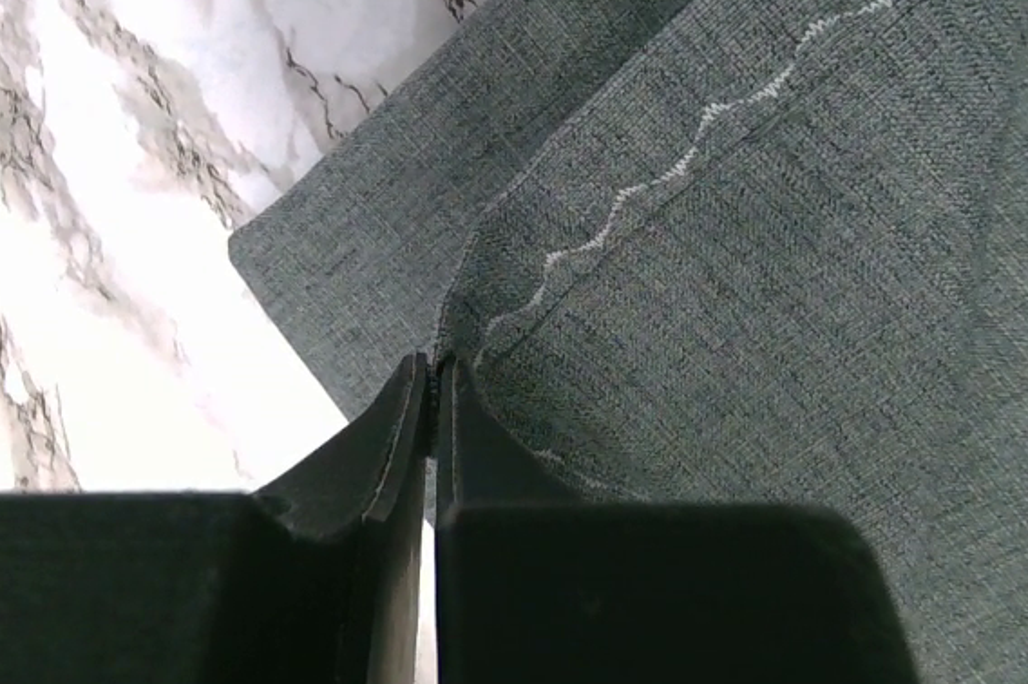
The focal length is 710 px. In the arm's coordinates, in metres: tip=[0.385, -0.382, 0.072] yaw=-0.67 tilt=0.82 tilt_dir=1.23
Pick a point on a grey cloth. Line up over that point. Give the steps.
Grey cloth: pixel (750, 281)
Where the gripper would land: (466, 357)
Error right in the picture: about 0.063 m
Error up in the picture: about 0.018 m
Picture right, in the arm's axes = (cos(yaw), sin(yaw)) = (cos(-0.67), sin(-0.67)) = (0.784, -0.621)
Picture up, in the arm's axes = (-sin(yaw), cos(yaw)) = (0.621, 0.784)
Move = error right * picture right + error up * picture up = 0.063 * (0.784, -0.621) + 0.018 * (0.621, 0.784) = (0.061, -0.025) m
New position = tip + move = (0.385, -0.382) + (0.061, -0.025) = (0.446, -0.407) m
Distance to move = sqrt(0.061^2 + (-0.025)^2) = 0.066 m
Already lined up (within 0.02 m)? 0.066 >= 0.02, so no
